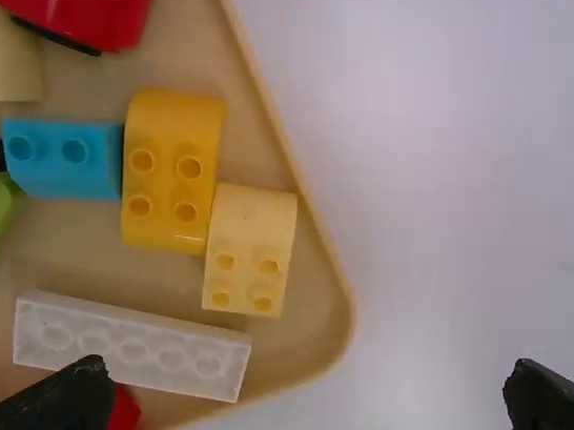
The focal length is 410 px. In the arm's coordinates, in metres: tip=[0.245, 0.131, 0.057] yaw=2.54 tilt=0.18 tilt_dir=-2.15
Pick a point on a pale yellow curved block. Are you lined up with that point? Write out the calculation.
Pale yellow curved block: pixel (251, 253)
Going straight down, the gripper lands at: (307, 257)
Gap right in the picture ≈ -0.021 m
Gap up in the picture ≈ 0.010 m
Picture right, in the arm's axes = (cos(yaw), sin(yaw)) = (cos(2.54), sin(2.54)) = (-0.824, 0.566)
Picture up, in the arm's axes = (-sin(yaw), cos(yaw)) = (-0.566, -0.824)
Move = gap right × picture right + gap up × picture up = -0.021 × (-0.824, 0.566) + 0.010 × (-0.566, -0.824) = (0.012, -0.020) m
Goal = tip + move = (0.245, 0.131) + (0.012, -0.020) = (0.257, 0.111) m
Length of the move = √(0.012² + (-0.020)²) = 0.023 m
Lined up (within 0.02 m)? 0.023 ≥ 0.02, so no
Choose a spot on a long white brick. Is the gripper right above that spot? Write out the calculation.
Long white brick: pixel (134, 344)
Going straight down, the gripper lands at: (307, 257)
Gap right in the picture ≈ -0.074 m
Gap up in the picture ≈ -0.034 m
Picture right, in the arm's axes = (cos(yaw), sin(yaw)) = (cos(2.54), sin(2.54)) = (-0.824, 0.566)
Picture up, in the arm's axes = (-sin(yaw), cos(yaw)) = (-0.566, -0.824)
Move = gap right × picture right + gap up × picture up = -0.074 × (-0.824, 0.566) + (-0.034) × (-0.566, -0.824) = (0.080, -0.014) m
Goal = tip + move = (0.245, 0.131) + (0.080, -0.014) = (0.325, 0.117) m
Length of the move = √(0.080² + (-0.014)²) = 0.081 m
Lined up (within 0.02 m)? 0.081 ≥ 0.02, so no
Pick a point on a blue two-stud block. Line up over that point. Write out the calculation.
Blue two-stud block: pixel (61, 158)
Going straight down, the gripper lands at: (307, 257)
Gap right in the picture ≈ -0.080 m
Gap up in the picture ≈ 0.047 m
Picture right, in the arm's axes = (cos(yaw), sin(yaw)) = (cos(2.54), sin(2.54)) = (-0.824, 0.566)
Picture up, in the arm's axes = (-sin(yaw), cos(yaw)) = (-0.566, -0.824)
Move = gap right × picture right + gap up × picture up = -0.080 × (-0.824, 0.566) + 0.047 × (-0.566, -0.824) = (0.039, -0.084) m
Goal = tip + move = (0.245, 0.131) + (0.039, -0.084) = (0.284, 0.047) m
Length of the move = √(0.039² + (-0.084)²) = 0.093 m
Lined up before moving (within 0.02 m)? 0.093 ≥ 0.02, so no
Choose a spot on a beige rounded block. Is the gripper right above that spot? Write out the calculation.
Beige rounded block: pixel (1, 49)
Going straight down, the gripper lands at: (307, 257)
Gap right in the picture ≈ -0.102 m
Gap up in the picture ≈ 0.081 m
Picture right, in the arm's axes = (cos(yaw), sin(yaw)) = (cos(2.54), sin(2.54)) = (-0.824, 0.566)
Picture up, in the arm's axes = (-sin(yaw), cos(yaw)) = (-0.566, -0.824)
Move = gap right × picture right + gap up × picture up = -0.102 × (-0.824, 0.566) + 0.081 × (-0.566, -0.824) = (0.038, -0.124) m
Goal = tip + move = (0.245, 0.131) + (0.038, -0.124) = (0.283, 0.007) m
Length of the move = √(0.038² + (-0.124)²) = 0.130 m
Lined up (within 0.02 m)? 0.130 ≥ 0.02, so no
